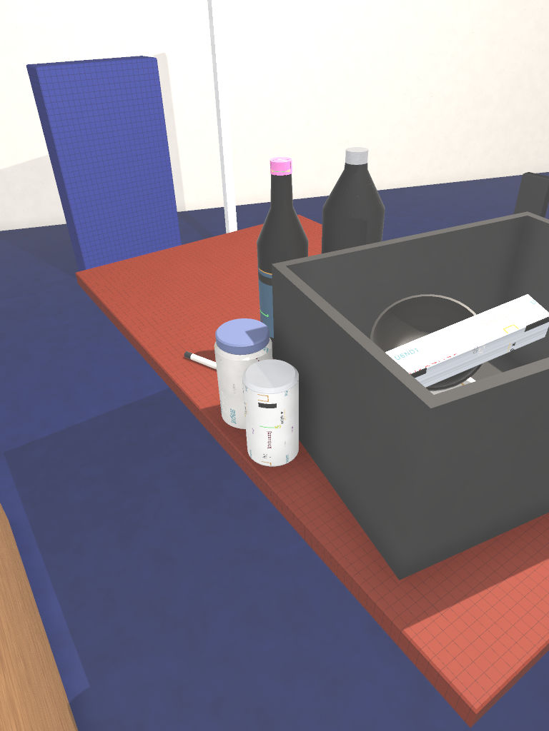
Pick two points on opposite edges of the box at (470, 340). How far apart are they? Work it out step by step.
Physical size ≈ 5.2 cm
Edges: (462, 320), (480, 364)
Size in pixels = √((480 - 462)² + (364 - 320)²) = 48 px
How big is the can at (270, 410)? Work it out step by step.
Physical size ≈ 13.2 cm
Edges: (270, 359), (270, 465)
Size in pixels = 465 - 359 = 106 px
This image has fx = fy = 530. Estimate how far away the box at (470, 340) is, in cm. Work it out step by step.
Depth = focal length · physical size / size in pixels = 530 · 5.2 / 48 = 57.4 cm
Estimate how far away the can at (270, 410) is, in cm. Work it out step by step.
Depth = focal length · physical size / size in pixels = 530 · 13.2 / 106 = 66.0 cm
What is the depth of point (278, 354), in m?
0.68
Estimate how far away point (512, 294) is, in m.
0.80
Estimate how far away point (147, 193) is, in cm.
245.4
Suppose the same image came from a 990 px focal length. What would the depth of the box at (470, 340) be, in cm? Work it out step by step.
Depth = focal length · physical size / size in pixels = 990 · 5.2 / 48 = 107.2 cm
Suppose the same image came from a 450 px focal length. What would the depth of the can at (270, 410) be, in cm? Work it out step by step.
Depth = focal length · physical size / size in pixels = 450 · 13.2 / 106 = 56.0 cm
